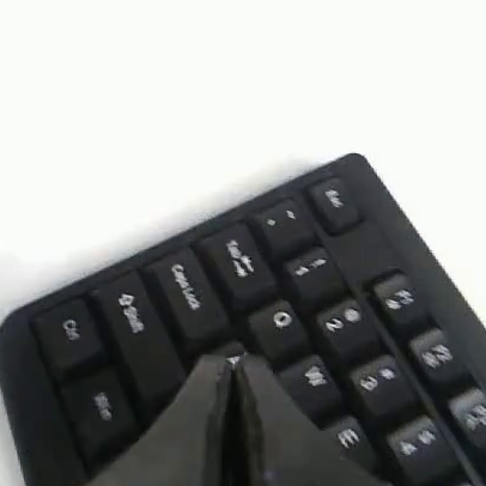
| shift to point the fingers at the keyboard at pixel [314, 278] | 3 cm right / 1 cm up |
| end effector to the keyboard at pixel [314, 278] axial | 7 cm |
